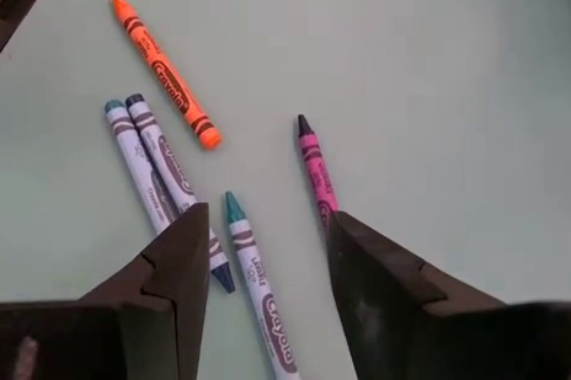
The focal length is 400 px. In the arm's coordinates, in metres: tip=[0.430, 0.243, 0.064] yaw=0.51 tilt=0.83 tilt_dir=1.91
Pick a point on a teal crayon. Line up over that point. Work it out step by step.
Teal crayon: at (254, 269)
Going straight down, the gripper lands at: (232, 268)
Error right in the image ≈ 0.009 m
Error up in the image ≈ 0.000 m
Image right, in the arm's axes = (cos(yaw), sin(yaw)) = (cos(0.51), sin(0.51)) = (0.873, 0.488)
Image up, in the arm's axes = (-sin(yaw), cos(yaw)) = (-0.488, 0.873)
Move = error right · image right + error up · image up = 0.009 · (0.873, 0.488) + 0.000 · (-0.488, 0.873) = (0.008, 0.004) m
Target = tip + move = (0.430, 0.243) + (0.008, 0.004) = (0.438, 0.247) m
Length of the move = √(0.008² + 0.004²) = 0.009 m
Lined up to begin with (within 0.02 m)? 0.009 < 0.02, so yes
